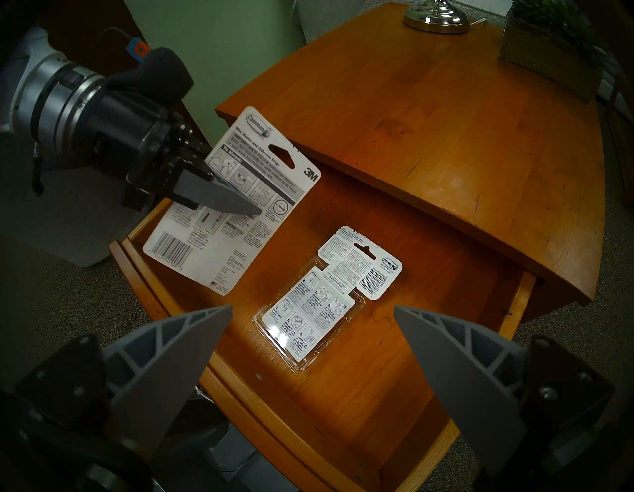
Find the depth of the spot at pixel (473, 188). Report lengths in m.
0.233 m

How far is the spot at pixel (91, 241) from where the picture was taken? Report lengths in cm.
96.8 cm

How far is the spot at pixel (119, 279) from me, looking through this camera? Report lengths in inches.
39.9 in

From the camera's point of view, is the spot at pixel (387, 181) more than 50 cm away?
no

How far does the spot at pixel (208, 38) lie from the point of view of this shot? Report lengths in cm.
59.2 cm

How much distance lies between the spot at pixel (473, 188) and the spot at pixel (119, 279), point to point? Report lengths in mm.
1339 mm

